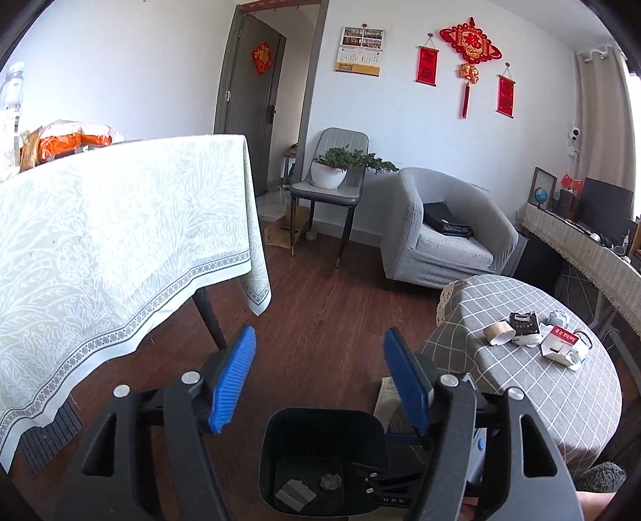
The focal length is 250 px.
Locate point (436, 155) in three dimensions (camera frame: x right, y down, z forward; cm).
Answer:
(82.0, -74.5, 151.3)

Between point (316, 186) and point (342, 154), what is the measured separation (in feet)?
0.880

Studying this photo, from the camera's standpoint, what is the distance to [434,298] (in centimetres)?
135.4

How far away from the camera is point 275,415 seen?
1.289 feet

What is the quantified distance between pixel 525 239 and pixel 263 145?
2700 mm

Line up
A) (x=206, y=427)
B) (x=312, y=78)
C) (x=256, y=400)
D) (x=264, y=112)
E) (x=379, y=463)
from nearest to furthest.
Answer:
(x=206, y=427) < (x=379, y=463) < (x=256, y=400) < (x=312, y=78) < (x=264, y=112)

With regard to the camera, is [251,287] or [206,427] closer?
[206,427]

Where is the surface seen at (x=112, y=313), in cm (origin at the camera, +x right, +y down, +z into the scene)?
(-28.0, 7.0, 24.2)

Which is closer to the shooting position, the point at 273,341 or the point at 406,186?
the point at 273,341

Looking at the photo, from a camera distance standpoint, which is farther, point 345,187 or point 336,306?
point 345,187

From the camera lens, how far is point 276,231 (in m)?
1.792

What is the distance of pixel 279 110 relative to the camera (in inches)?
97.82

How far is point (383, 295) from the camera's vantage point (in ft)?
4.346

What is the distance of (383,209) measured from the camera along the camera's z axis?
1.767 meters

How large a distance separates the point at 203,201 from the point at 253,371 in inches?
24.73

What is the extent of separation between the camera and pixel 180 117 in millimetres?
1448

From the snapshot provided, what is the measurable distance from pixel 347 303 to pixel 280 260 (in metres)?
0.528

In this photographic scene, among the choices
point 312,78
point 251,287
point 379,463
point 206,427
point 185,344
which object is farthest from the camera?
point 312,78

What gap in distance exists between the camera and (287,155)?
285.3cm

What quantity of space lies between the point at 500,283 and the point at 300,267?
114.2 cm

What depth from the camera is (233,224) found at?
466 millimetres

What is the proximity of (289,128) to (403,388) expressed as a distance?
9.722 ft

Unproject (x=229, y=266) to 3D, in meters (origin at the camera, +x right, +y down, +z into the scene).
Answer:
(-0.184, 0.011, 0.485)
